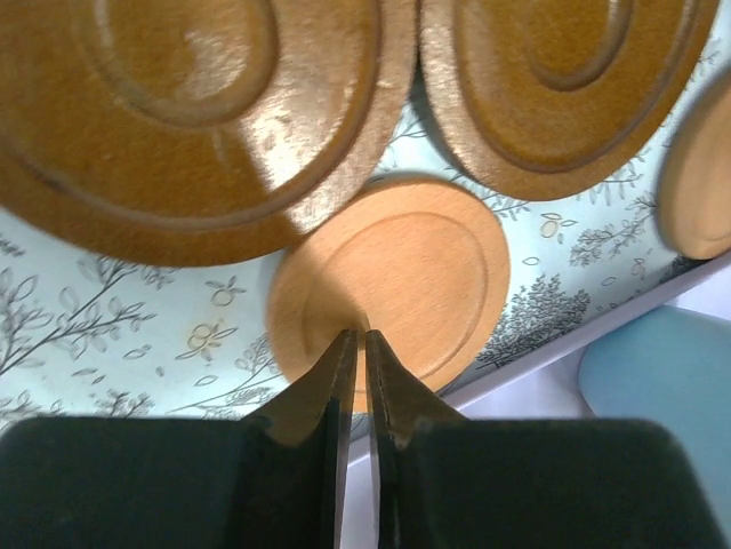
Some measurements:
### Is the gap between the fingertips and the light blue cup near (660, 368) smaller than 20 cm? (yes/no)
Yes

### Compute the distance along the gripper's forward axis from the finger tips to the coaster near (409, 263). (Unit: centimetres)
1.7 cm

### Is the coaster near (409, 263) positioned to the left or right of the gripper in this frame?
Right

